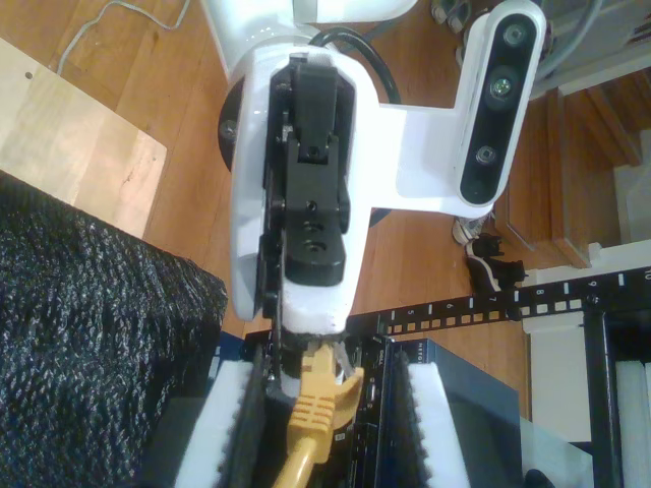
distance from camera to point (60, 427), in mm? It's about 528 millimeters away.
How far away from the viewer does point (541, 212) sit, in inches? I'd estimate 164.6 inches.
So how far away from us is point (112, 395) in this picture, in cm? Its depth is about 56.8 centimeters.
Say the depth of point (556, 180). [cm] Looks like 422.9 centimeters.
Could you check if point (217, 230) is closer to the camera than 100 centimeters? Nope.
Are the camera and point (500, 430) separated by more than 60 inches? Nope.
